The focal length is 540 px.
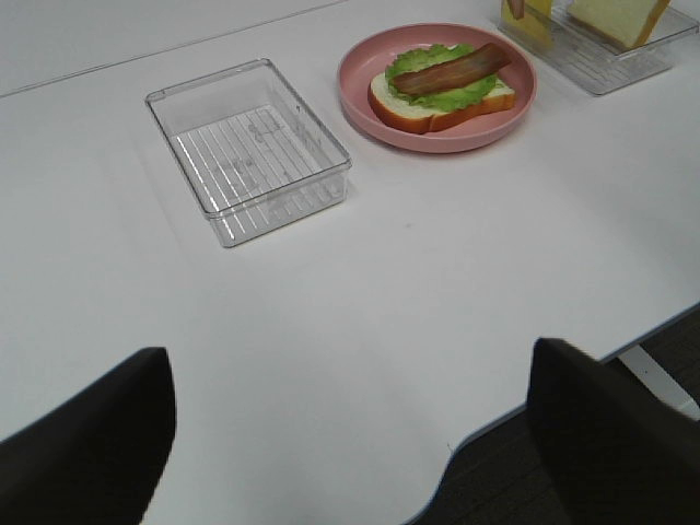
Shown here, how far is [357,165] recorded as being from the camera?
20.87 inches

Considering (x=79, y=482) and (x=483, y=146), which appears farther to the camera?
(x=483, y=146)

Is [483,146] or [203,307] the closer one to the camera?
[203,307]

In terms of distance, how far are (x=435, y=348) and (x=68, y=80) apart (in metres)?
0.531

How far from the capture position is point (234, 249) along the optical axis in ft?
1.521

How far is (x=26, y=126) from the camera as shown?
58.2 cm

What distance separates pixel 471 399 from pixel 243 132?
0.355m

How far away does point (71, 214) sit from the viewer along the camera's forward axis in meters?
0.495

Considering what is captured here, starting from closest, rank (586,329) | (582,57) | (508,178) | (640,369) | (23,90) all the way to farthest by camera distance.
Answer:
(586,329) → (508,178) → (582,57) → (23,90) → (640,369)

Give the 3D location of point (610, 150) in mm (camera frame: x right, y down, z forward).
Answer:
(259, -87, 535)

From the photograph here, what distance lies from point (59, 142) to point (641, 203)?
0.570m

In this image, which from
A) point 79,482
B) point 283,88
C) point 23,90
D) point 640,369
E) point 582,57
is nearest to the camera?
point 79,482

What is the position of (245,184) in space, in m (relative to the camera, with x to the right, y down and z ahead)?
(-0.098, -0.052, 0.517)

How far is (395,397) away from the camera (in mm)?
374

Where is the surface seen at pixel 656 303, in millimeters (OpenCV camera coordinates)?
(237, 50, 419)

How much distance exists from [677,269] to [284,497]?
13.73 inches

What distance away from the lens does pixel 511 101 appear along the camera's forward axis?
0.562 meters

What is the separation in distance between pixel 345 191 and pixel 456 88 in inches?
6.78

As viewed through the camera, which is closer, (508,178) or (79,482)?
(79,482)

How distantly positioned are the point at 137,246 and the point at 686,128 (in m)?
0.546

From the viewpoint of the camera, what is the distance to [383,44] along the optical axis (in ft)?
2.079

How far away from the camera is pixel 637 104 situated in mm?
581

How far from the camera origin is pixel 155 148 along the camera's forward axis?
55.4 centimetres
